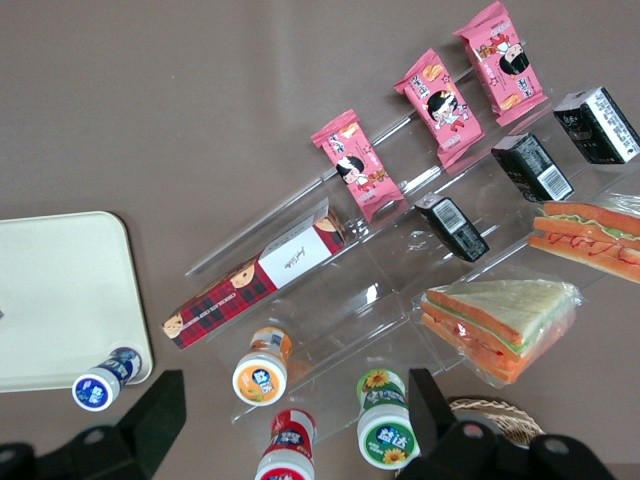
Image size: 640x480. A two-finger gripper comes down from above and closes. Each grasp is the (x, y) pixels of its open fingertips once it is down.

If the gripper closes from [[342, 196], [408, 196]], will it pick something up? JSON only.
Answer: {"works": false, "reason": "blocked"}

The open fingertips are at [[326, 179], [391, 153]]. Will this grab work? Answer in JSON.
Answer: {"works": true}

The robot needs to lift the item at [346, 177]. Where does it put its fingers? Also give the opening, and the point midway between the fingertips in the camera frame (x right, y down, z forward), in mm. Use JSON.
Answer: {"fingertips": [[342, 193], [389, 162]], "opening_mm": 70, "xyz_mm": [51, -78, 481]}

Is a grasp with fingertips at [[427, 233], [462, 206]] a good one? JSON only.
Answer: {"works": true}

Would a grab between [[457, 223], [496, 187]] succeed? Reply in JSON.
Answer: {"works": false, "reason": "finger_hits_object"}

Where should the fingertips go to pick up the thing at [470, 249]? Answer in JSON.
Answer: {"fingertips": [[429, 241], [470, 209]]}

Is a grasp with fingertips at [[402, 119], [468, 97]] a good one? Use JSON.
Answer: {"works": true}

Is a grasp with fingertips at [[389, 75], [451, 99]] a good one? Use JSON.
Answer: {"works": false, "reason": "finger_hits_object"}

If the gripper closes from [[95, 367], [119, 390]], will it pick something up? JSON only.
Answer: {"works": false, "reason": "too_narrow"}

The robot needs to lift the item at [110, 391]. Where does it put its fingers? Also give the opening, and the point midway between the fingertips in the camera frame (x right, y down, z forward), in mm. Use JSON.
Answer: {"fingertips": [[83, 360], [131, 397]], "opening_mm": 84, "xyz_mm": [-303, 194, 535]}

